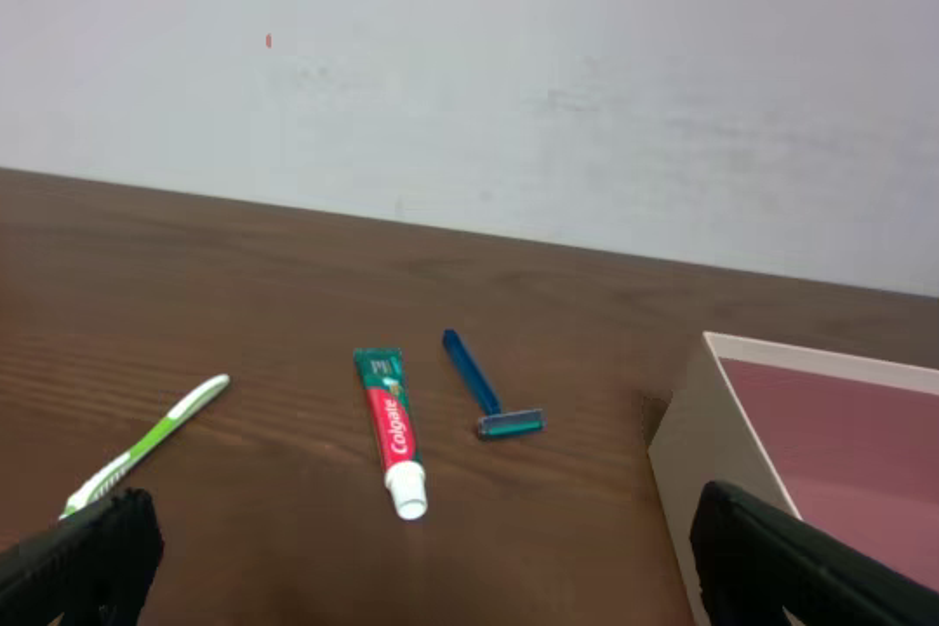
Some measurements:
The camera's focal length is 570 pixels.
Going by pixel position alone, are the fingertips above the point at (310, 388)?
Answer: no
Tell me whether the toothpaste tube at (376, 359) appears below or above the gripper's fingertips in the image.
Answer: above
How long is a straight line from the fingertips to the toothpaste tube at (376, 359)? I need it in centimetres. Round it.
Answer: 30
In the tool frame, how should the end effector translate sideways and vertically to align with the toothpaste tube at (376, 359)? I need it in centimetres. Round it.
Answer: 3 to the left, 13 down
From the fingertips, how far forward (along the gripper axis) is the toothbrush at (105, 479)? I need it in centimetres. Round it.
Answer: 15
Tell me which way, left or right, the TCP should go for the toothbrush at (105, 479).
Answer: left
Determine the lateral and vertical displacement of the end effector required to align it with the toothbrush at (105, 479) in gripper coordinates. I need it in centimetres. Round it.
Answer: 16 to the left, 13 down
